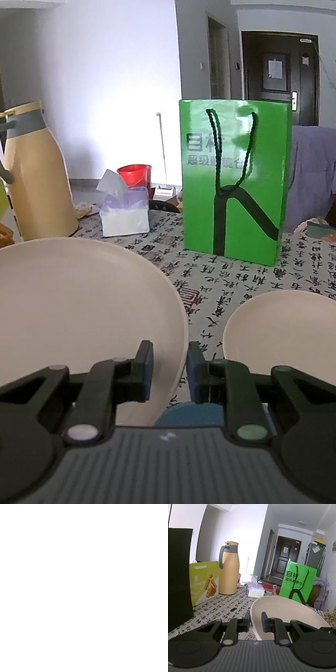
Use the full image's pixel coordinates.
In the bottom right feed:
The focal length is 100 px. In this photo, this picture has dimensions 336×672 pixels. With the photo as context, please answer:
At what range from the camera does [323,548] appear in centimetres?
222.8

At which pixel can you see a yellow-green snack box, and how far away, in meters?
[204, 581], 0.432 meters

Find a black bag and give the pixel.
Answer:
[171, 579]

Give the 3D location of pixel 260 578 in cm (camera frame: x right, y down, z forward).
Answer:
(34.8, -39.7, 385.8)

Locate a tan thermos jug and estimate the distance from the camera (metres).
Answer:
(229, 568), 0.533 metres

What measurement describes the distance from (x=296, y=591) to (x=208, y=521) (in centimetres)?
431.5

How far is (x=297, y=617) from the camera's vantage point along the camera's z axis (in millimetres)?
212

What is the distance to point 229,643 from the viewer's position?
0.184 ft

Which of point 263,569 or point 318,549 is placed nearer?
point 318,549

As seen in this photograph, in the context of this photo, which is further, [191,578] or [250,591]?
[250,591]

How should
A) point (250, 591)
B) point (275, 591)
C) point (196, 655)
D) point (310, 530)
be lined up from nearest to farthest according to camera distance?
point (196, 655), point (250, 591), point (275, 591), point (310, 530)

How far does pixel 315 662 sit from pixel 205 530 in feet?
14.984

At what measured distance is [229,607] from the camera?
0.468 meters

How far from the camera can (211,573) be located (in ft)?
1.526

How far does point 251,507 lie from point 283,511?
109.1 centimetres

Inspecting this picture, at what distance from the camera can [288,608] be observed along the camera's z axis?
0.226 meters

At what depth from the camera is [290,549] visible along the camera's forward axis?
169.19 inches

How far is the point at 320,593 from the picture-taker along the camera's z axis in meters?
0.977

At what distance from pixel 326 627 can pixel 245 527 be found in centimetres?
317.2

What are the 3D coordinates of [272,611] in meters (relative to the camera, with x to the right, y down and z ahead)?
(0.046, 0.052, 0.208)

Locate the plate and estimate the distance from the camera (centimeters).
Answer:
(283, 608), 22.2 centimeters
